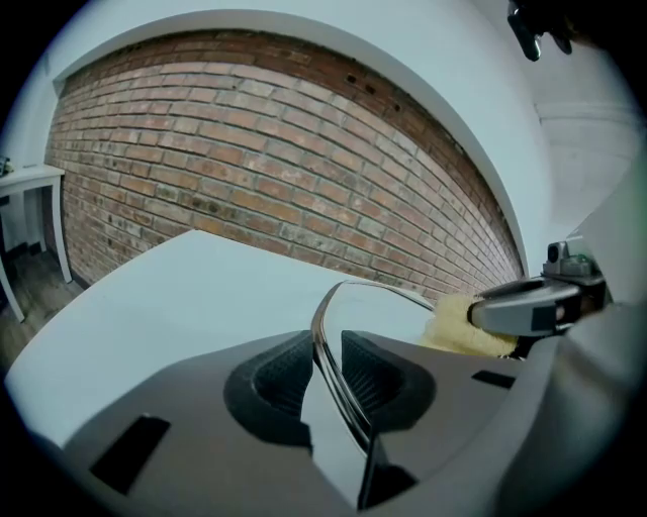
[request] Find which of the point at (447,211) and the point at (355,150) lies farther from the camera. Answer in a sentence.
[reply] The point at (447,211) is the farther one.
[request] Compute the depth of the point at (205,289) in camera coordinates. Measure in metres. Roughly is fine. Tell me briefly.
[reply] Roughly 0.18 m from the viewpoint.
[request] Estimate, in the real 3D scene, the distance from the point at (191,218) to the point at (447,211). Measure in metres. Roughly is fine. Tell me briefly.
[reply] Around 1.03 m, point to point.
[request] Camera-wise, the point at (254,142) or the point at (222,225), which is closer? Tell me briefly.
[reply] The point at (254,142), I think.
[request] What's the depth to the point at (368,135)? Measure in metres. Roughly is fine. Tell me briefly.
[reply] 0.42 m or so.
